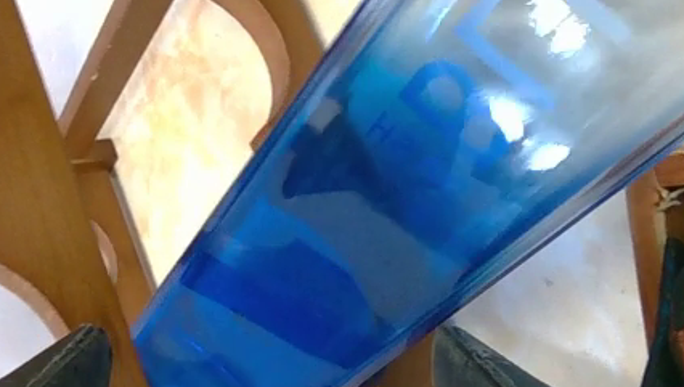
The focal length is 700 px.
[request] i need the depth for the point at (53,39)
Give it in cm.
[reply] The camera is 43.8 centimetres from the point at (53,39).
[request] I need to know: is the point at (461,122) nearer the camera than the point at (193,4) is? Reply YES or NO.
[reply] YES
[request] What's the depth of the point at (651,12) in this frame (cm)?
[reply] 12.5 centimetres.
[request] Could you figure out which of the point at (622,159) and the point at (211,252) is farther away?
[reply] My answer is the point at (211,252).
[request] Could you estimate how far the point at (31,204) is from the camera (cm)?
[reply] About 17.7 centimetres.
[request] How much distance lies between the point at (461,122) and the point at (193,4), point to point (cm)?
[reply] roughly 23.3 centimetres
